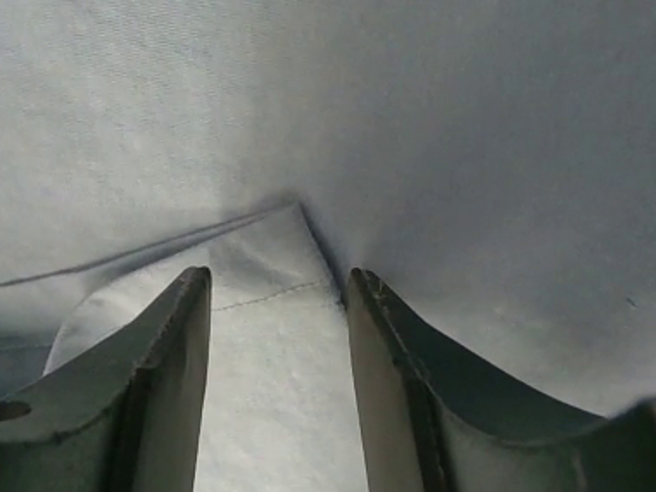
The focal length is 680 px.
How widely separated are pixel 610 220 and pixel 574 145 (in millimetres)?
16

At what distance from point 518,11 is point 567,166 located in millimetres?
30

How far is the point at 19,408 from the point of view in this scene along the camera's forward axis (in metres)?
0.074

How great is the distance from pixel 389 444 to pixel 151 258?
0.095m

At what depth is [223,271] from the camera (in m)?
0.162

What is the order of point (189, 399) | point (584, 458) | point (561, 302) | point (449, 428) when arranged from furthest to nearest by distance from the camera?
point (561, 302)
point (189, 399)
point (449, 428)
point (584, 458)

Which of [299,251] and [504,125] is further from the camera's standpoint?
[299,251]

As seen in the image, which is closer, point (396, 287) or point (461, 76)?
point (461, 76)

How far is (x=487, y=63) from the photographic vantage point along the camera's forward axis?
0.117 meters

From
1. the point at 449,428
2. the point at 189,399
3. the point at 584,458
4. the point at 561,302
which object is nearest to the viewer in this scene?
the point at 584,458

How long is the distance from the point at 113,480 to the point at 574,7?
96 millimetres

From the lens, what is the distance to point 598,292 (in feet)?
0.447

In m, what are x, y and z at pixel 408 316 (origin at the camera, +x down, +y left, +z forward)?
(0.012, -0.013, 0.115)

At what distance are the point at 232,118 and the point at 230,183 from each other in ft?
0.054

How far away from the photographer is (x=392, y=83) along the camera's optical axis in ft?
0.411

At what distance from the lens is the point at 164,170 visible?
155 mm

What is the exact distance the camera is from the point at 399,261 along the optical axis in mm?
147

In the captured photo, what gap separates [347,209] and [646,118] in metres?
0.059

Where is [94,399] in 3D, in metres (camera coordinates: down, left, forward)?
(0.018, 0.027, 0.077)

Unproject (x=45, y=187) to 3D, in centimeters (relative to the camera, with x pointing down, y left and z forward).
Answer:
(-1.5, 7.4, 17.1)

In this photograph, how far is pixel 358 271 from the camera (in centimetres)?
14.3

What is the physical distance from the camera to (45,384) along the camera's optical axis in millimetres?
84

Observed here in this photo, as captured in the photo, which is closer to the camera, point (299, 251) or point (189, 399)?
point (189, 399)
